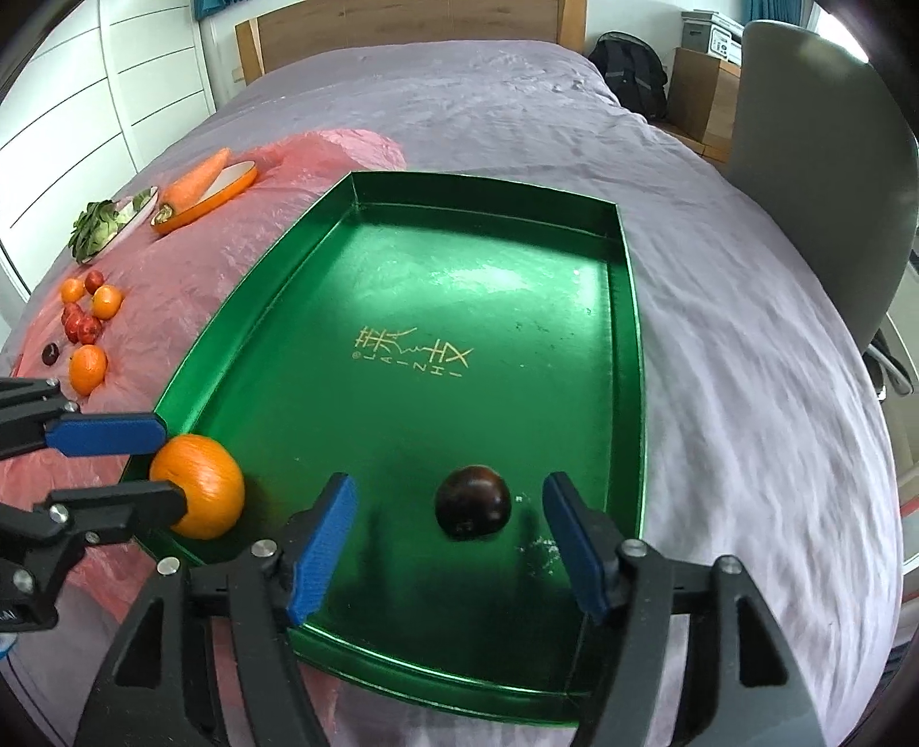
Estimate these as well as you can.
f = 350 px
If someone dragged the carrot at pixel column 186, row 190 to the small dark fruit at pixel column 474, row 496, would that drag bring the object closer to the camera or farther from it?

Closer.

With respect to the carrot at pixel column 186, row 190, where is the green tray at pixel column 429, row 325 in depth from the camera: farther or closer?

Closer.

which way does the carrot at pixel column 186, row 190 need to move to get to the green tray at pixel column 429, row 325? left or right?

Right.

For reaching the green tray at pixel column 429, row 325, does the small dark fruit at pixel column 474, row 496 go up or down in the picture?

Up.

Based on the photo, is the small dark fruit at pixel column 474, row 496 narrow enough to grip with fingers that open to 1 centimeter?

No.

Considering only the image's vertical axis, to reach the carrot at pixel column 186, row 190, which way does the green tray at pixel column 429, row 325 need to move?

Up.

